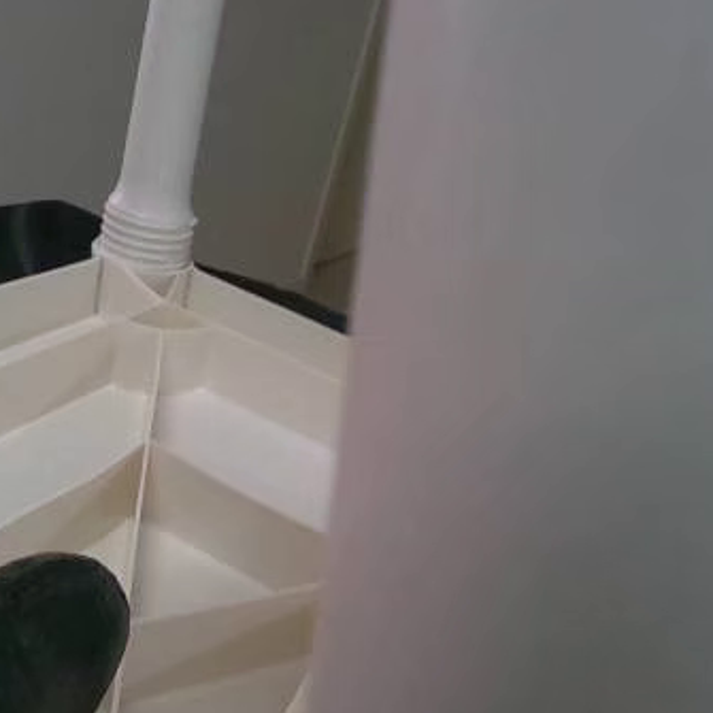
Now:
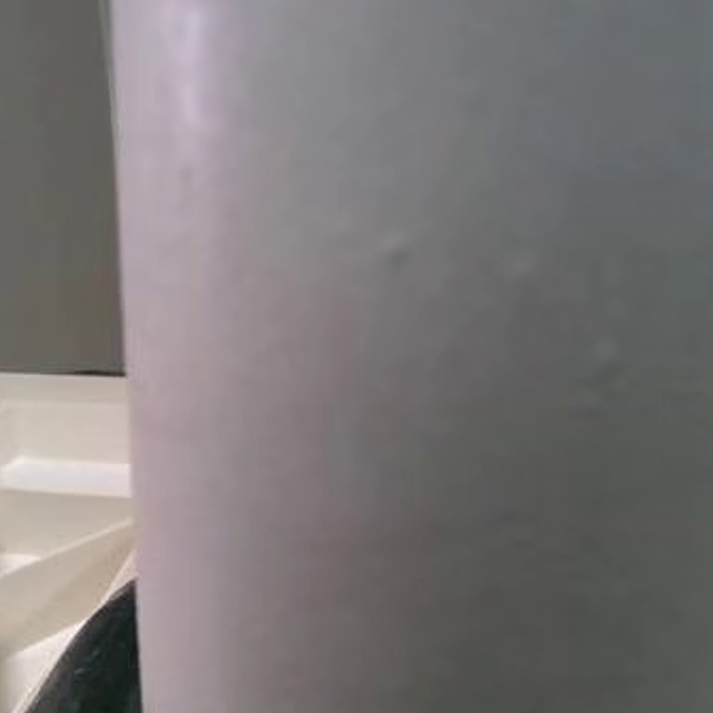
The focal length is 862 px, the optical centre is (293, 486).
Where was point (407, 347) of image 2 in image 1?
out of view
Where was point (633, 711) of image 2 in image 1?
out of view
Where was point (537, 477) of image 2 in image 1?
out of view
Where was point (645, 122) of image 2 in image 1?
out of view
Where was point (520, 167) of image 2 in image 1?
out of view
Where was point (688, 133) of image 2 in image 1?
out of view
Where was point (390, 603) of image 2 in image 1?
out of view
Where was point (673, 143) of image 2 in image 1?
out of view
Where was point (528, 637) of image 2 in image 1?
out of view
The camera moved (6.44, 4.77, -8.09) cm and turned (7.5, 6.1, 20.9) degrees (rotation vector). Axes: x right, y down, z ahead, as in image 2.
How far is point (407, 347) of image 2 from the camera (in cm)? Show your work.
In image 1: out of view, so can't triangulate
Estimated depth ≈ 4.6 cm
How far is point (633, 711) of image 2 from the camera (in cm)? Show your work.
In image 1: out of view, so can't triangulate
Estimated depth ≈ 5.3 cm
